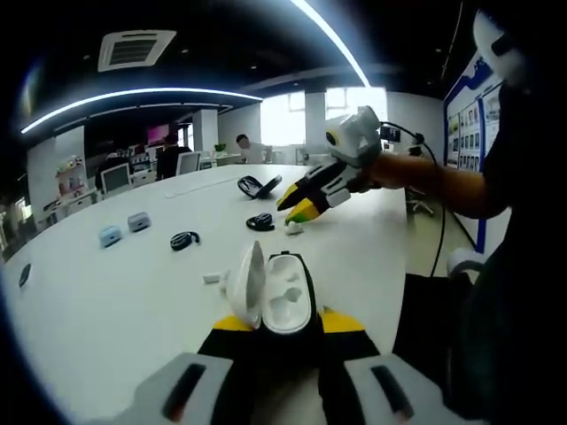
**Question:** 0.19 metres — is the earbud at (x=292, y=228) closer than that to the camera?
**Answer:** No.

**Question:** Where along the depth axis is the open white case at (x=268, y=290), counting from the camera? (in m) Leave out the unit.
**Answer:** 0.09

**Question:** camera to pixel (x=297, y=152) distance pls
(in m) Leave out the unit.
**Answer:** 4.63

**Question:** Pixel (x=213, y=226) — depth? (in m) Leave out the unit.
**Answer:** 0.28

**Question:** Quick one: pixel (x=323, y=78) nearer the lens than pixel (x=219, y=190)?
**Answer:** No.

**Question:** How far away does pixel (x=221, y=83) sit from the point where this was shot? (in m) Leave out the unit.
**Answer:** 3.41

